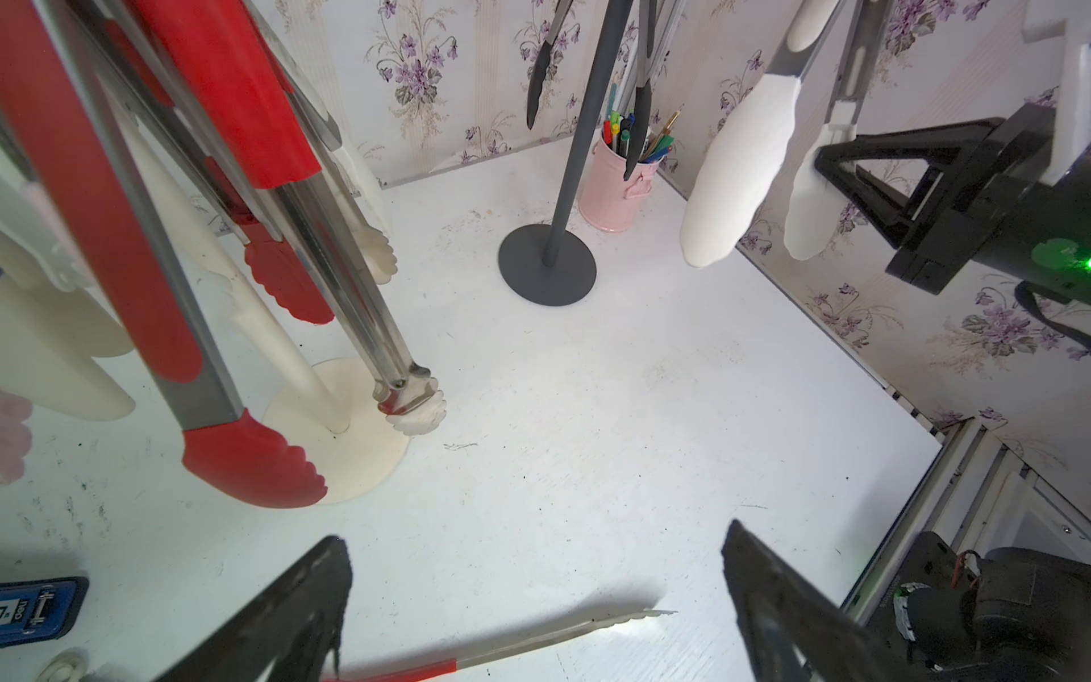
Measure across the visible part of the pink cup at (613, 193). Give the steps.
Real size ≈ 10.4 cm
Edge pixels: (601, 230), (625, 160)
Size in pixels = √((625 - 601)² + (230 - 160)²) = 74 px
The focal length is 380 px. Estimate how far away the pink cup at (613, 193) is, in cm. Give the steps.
Distance from the camera = focal length · real size / size in pixels = 380 · 10.4 / 74 = 53.4 cm
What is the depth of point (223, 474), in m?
0.137
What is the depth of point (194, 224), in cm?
16.3
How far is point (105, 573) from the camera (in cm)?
29.8
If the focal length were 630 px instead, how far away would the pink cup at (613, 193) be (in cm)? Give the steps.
Distance from the camera = focal length · real size / size in pixels = 630 · 10.4 / 74 = 88.5 cm
